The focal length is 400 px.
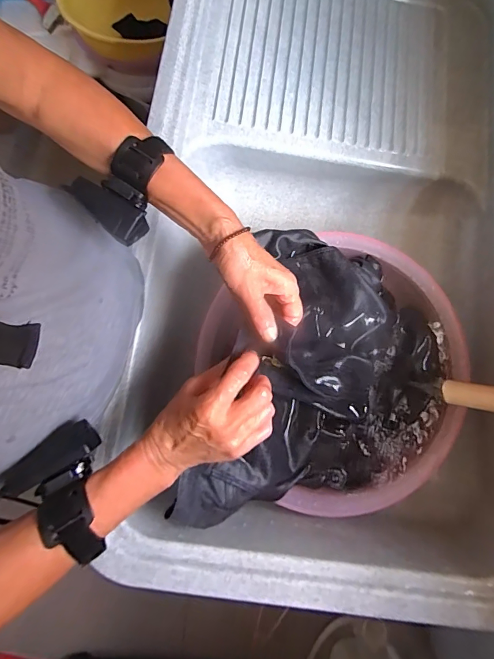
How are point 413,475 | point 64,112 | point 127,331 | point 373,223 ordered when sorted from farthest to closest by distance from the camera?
point 373,223
point 413,475
point 127,331
point 64,112

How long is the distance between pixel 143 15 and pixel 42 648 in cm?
172.0

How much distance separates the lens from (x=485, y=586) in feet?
1.421

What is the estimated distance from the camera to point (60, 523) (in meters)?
0.365

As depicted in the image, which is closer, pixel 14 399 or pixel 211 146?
pixel 14 399

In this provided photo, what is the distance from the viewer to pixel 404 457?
51.9 cm

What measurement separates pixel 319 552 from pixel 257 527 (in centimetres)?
8.2

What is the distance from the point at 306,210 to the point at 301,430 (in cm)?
36.1

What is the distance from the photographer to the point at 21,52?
0.940 ft

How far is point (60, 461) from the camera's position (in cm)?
39.8

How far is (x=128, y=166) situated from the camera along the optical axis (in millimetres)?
335

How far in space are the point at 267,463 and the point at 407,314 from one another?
10.14 inches

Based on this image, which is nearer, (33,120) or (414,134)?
(33,120)

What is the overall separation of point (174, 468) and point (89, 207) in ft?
0.802

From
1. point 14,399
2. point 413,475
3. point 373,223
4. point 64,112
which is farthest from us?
point 373,223

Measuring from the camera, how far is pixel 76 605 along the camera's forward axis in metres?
1.504

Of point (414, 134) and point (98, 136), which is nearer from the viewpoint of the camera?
point (98, 136)

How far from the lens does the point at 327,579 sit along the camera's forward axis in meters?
0.457

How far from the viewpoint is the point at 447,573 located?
0.448 m

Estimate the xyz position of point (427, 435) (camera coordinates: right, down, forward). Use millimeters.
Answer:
(239, 129, 523)

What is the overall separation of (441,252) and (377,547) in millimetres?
426

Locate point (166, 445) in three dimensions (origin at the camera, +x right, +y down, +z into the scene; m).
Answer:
(-0.065, 0.093, 0.389)

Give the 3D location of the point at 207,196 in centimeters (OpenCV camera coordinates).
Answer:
(-3.3, -12.4, 34.8)
